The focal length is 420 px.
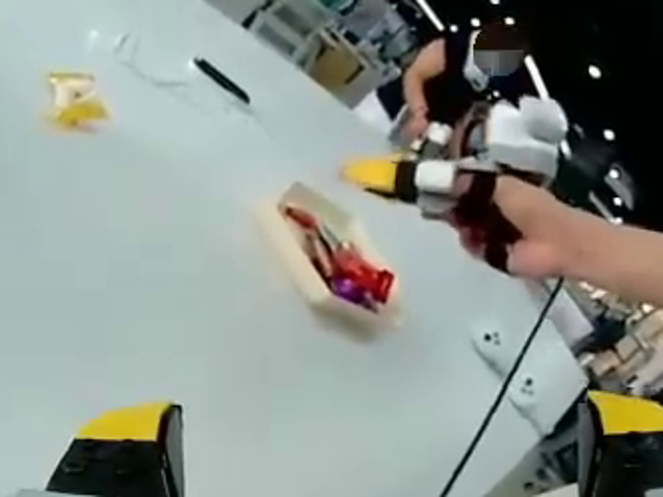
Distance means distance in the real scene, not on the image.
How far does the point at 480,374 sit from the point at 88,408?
2.033 feet

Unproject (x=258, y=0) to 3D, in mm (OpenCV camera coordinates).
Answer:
(-546, -1694, 2560)

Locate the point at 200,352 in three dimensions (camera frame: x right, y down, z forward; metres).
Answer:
(-0.094, 0.075, 0.289)

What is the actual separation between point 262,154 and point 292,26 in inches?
108.29

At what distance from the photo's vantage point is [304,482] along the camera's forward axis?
0.27 meters

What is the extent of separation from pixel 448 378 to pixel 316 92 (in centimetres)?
92.5

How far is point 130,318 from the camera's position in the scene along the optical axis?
0.26 m

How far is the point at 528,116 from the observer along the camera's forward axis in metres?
0.33

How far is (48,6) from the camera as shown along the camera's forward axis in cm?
37.2

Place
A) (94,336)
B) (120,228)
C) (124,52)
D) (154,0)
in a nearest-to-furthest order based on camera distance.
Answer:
(94,336)
(120,228)
(124,52)
(154,0)

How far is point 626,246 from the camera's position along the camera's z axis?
288mm

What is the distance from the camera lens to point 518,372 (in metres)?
0.81

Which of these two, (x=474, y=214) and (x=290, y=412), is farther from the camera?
(x=474, y=214)

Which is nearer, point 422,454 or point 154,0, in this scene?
point 422,454

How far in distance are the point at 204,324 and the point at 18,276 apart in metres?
0.14

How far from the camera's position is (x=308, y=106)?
3.309ft

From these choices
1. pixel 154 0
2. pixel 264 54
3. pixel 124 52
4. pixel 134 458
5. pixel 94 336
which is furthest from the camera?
pixel 264 54

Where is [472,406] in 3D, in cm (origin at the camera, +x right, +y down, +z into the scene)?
(19.7, 23.2, 56.0)

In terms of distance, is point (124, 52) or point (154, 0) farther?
point (154, 0)

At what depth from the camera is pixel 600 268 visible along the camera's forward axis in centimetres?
29.6

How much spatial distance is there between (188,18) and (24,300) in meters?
0.74

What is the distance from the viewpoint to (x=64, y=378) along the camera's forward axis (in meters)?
0.20

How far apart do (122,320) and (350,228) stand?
39.7 cm
